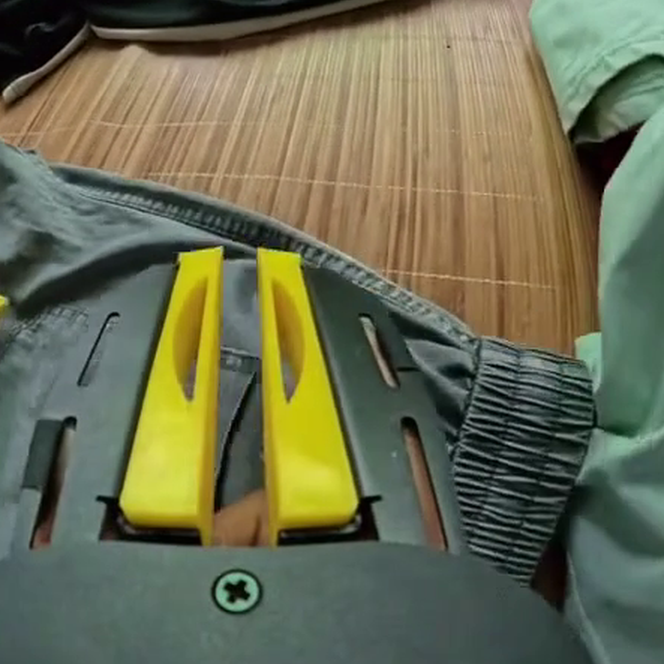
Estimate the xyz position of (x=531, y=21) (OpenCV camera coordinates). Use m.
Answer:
(0.211, -0.286, 0.316)

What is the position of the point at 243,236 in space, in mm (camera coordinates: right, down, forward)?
(-61, -67, 283)

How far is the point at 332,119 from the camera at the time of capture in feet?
1.08

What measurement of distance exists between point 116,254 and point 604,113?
0.36 m

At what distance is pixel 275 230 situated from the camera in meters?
0.29

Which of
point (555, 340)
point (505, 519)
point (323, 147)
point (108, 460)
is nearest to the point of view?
point (108, 460)

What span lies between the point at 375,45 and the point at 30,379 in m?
0.43

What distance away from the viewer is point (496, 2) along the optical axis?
36.3 cm

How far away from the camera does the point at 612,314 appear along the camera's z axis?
0.17 m

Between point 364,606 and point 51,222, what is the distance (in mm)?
345

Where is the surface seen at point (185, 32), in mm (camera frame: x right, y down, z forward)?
(-150, -328, 361)

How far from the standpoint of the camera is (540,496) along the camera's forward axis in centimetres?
19.3

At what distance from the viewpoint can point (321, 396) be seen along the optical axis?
8.1 centimetres

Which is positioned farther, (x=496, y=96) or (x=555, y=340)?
(x=496, y=96)

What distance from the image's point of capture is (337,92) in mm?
337

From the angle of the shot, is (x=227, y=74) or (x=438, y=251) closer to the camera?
(x=438, y=251)

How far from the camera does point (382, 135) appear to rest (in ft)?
1.05

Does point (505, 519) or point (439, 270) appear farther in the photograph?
point (439, 270)

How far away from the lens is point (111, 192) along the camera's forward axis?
30.1 centimetres

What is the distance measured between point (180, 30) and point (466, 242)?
1.238 feet

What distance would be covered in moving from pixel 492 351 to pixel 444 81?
25.6cm

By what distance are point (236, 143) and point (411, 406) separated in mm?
317

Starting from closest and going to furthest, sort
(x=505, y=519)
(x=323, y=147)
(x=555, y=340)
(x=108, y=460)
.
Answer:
(x=108, y=460), (x=505, y=519), (x=555, y=340), (x=323, y=147)
